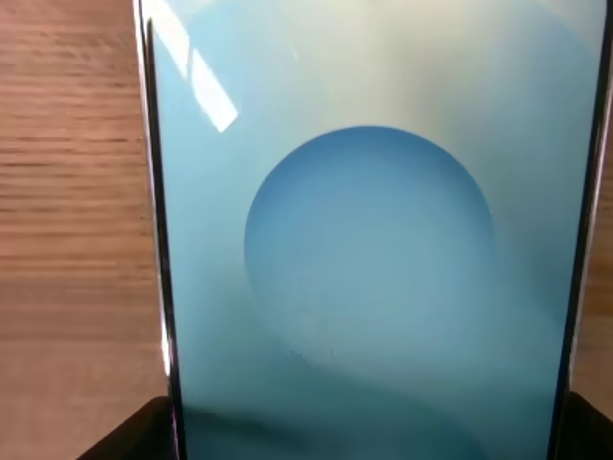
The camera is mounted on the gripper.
Q1. Estimate the camera's range to the phone at <373, 276>. I need it in cm. Digits only.
A1. 8.2

Q2. Would you say the point at <534, 21> or the counter at <7, 198> is farther from the camera?
A2. counter at <7, 198>

Q3. Where along the depth axis is the point at <211, 116>, counting from the camera? I need it in cm. Digits only.
A3. 8.2

Q4. what is distance of the point at <573, 371> to the camera
I need it in cm. Digits only.
A4. 13.4

Q5. What's nearer the camera in this picture, the point at <420, 184> or the point at <75, 189>?
A5. point at <420, 184>

